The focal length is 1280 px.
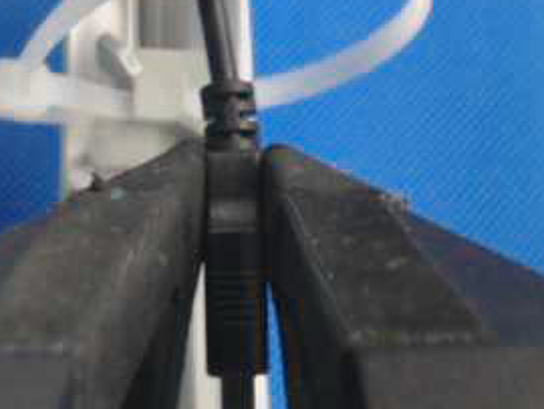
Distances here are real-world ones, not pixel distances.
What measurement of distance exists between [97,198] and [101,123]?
0.200ft

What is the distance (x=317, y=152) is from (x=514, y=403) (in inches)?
5.91

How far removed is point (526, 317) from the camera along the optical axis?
81mm

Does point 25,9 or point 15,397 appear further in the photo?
point 25,9

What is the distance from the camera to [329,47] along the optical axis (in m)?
0.23

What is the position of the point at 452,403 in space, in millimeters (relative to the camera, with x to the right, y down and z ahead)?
(10, 11, 70)

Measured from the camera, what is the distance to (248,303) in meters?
0.15

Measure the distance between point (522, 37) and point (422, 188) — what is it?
0.128 ft

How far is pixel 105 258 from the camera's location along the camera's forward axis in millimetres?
97

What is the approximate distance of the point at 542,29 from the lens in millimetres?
239

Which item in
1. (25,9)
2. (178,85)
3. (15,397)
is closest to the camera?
(15,397)

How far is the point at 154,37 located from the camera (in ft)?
0.63

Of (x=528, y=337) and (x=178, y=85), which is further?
(x=178, y=85)

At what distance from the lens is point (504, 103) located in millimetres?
230

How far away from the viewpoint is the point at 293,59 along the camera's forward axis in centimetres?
22.7

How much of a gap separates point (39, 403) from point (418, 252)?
3.9 centimetres

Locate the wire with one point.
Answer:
(230, 260)

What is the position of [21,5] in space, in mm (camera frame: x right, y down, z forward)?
(-44, -35, 223)
